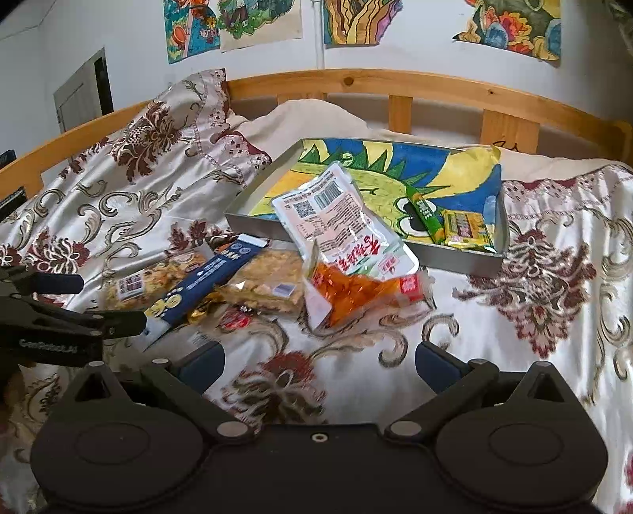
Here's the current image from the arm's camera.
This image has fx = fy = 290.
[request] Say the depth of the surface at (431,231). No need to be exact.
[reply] approx. 32 centimeters
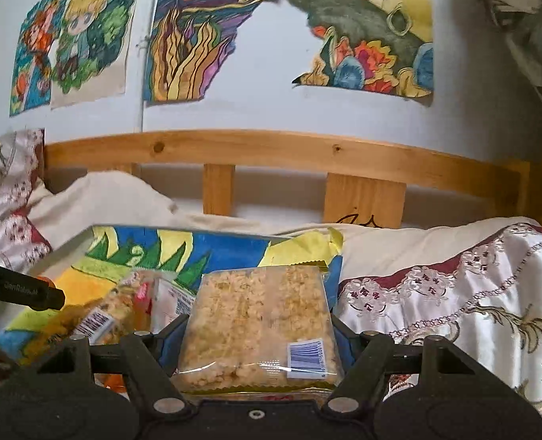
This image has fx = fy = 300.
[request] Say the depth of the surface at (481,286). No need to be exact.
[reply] approx. 23 centimeters
